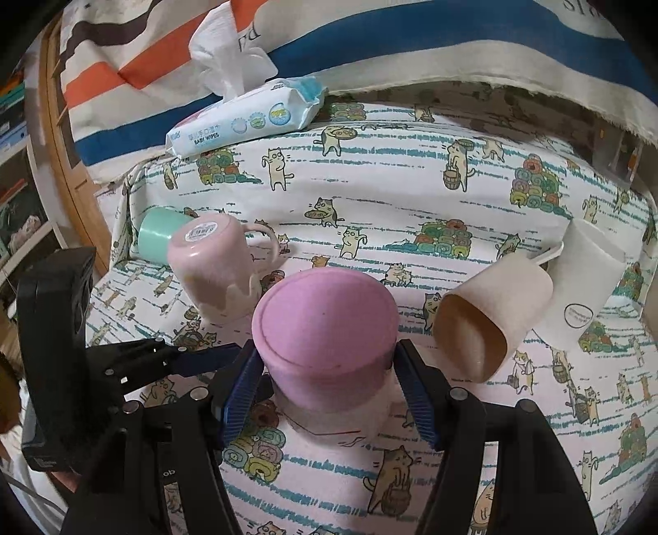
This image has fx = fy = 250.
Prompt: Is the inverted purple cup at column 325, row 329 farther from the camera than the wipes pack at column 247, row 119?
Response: no

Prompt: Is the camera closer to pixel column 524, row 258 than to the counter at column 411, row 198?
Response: yes

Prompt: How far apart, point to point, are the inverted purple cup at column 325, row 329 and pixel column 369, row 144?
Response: Best guess: 208 mm.

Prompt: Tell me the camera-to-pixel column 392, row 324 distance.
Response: It's 104 mm away.

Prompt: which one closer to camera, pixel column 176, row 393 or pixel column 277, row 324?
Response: Pixel column 277, row 324, I think.

